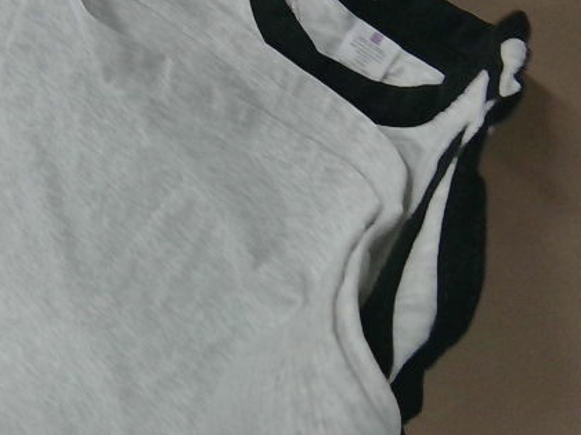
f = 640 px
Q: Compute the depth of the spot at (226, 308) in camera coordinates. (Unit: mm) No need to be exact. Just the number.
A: 337
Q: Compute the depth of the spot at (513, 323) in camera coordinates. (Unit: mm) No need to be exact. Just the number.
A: 313
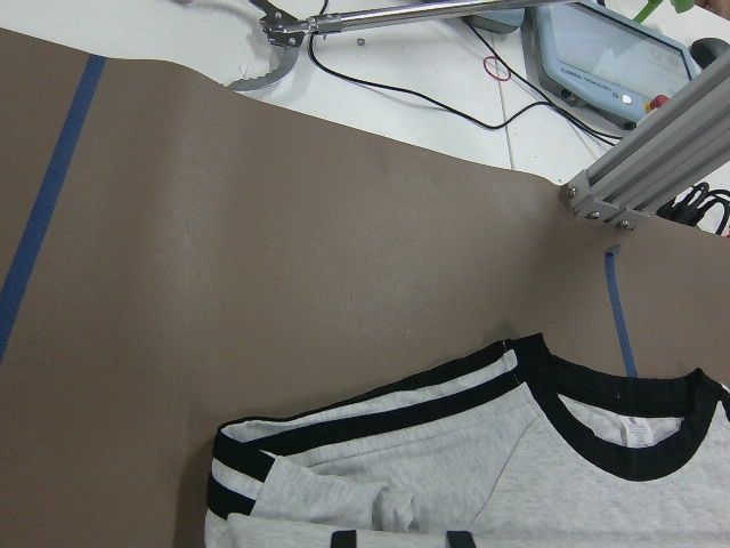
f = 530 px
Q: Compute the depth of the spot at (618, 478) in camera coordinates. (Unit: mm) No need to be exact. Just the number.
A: 345
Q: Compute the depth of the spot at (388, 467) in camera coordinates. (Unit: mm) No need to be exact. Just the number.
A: 294
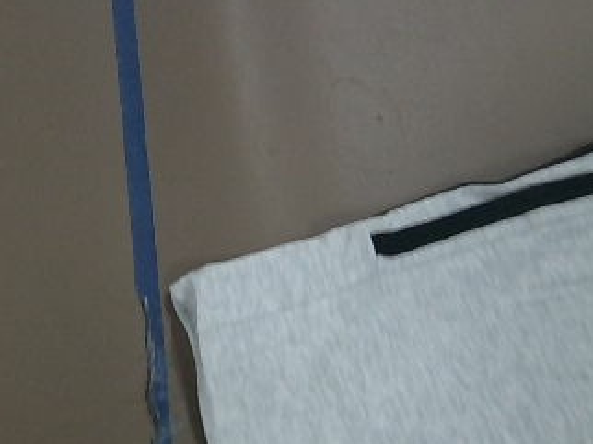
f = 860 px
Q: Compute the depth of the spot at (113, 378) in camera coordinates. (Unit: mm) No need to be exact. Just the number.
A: 343
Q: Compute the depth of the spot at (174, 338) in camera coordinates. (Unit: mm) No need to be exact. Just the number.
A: 359
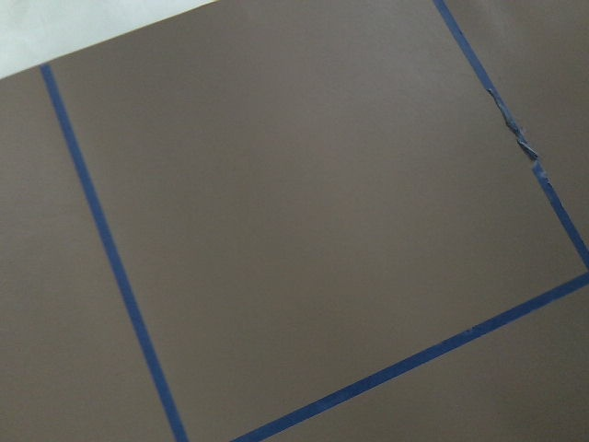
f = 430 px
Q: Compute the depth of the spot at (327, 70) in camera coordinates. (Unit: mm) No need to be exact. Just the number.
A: 435
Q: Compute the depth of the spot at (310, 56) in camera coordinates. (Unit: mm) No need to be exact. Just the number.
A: 438
